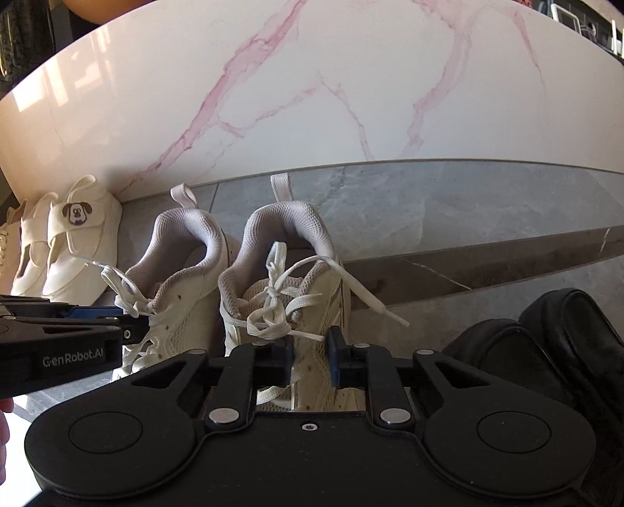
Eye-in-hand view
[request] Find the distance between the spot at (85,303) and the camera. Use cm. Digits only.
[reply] 24.3
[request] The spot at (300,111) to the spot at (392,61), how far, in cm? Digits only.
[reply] 14.6
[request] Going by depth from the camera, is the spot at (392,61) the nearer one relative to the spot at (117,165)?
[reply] Yes.
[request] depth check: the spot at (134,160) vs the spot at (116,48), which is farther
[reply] spot at (134,160)
